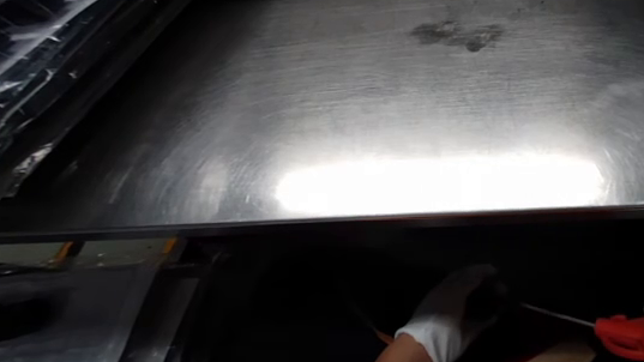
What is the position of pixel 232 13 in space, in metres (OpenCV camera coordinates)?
(-0.109, -0.265, 0.471)

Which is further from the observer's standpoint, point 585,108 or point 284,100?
point 284,100

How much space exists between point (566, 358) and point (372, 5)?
1.860 ft

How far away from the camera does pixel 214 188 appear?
32.7cm

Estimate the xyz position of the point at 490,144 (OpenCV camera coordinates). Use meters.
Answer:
(0.114, -0.030, 0.251)

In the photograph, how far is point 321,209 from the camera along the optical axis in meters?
0.284

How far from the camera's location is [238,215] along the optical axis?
12.18 inches

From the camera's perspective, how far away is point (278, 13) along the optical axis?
1.450 feet

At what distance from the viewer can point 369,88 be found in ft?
1.059

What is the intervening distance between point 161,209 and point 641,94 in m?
0.367

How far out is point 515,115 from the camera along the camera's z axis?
0.254 metres

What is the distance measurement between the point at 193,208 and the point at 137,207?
4.6 centimetres

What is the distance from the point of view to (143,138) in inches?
15.39

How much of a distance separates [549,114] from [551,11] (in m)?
0.170

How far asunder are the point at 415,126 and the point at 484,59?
10.8 centimetres

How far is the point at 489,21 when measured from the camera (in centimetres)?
31.4

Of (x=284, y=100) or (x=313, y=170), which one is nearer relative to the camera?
(x=313, y=170)

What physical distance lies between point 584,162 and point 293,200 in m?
0.199

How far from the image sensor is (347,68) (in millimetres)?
346

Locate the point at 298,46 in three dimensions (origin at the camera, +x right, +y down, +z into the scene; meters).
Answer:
(-0.028, -0.179, 0.390)
